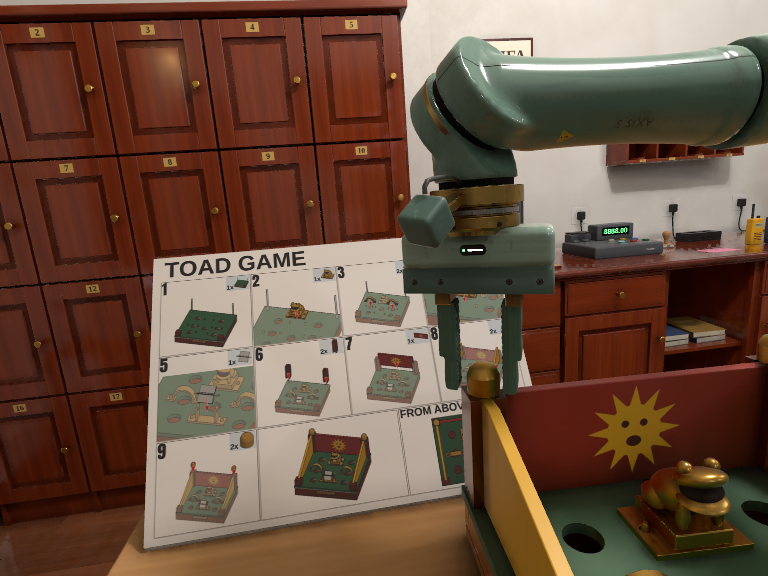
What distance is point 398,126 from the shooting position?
1479 millimetres

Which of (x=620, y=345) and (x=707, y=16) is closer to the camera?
(x=620, y=345)

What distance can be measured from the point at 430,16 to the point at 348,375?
6.180ft

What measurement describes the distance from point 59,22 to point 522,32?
1762mm

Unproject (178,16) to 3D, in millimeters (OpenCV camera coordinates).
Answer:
(-651, -860, 1338)

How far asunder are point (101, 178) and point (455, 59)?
1509 millimetres

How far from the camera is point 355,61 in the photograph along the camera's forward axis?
1.42 meters

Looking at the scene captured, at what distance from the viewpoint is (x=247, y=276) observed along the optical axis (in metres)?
0.50

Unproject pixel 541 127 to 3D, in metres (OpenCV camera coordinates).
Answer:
(0.109, -0.111, 0.292)

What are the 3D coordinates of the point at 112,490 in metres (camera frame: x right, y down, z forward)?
(-1.045, 0.780, 1.626)

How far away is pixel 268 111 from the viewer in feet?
4.65

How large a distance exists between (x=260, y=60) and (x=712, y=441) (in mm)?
1511

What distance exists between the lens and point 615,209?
212.0 cm

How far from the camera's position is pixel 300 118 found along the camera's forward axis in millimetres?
1432

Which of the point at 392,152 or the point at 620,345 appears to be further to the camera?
the point at 620,345

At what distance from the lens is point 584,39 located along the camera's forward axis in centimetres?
194.1

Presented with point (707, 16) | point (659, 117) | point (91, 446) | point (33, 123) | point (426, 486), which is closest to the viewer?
point (659, 117)

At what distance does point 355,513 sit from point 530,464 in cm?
18.6

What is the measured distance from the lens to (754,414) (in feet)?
1.24

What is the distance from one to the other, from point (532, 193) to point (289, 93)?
122.8 centimetres

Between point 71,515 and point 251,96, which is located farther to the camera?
point 71,515

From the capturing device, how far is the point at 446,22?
1.85 m

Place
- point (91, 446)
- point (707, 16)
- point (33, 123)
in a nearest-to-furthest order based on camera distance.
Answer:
point (33, 123) → point (91, 446) → point (707, 16)
